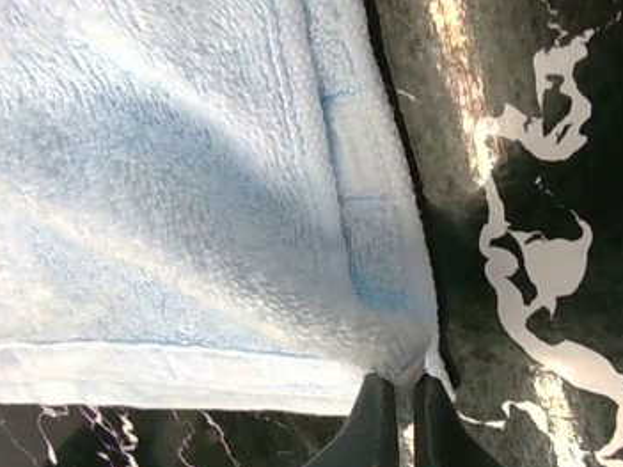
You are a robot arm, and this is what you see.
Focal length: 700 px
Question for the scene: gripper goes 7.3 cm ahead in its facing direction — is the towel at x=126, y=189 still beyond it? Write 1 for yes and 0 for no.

0

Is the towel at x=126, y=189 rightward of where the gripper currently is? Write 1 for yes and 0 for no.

0

